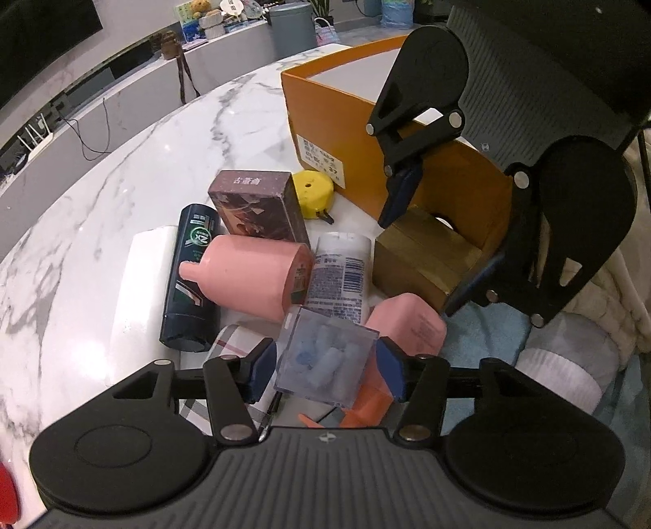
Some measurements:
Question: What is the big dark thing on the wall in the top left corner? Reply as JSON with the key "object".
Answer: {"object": "flat screen, probably a TV"}

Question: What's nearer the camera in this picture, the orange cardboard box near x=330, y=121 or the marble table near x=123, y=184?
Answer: The orange cardboard box.

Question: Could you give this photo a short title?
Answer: Gripper Above a Cluttered Marble Table

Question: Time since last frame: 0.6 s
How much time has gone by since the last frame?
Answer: It has been 0.6 s since the last frame.

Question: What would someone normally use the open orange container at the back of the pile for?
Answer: Storing or packing things

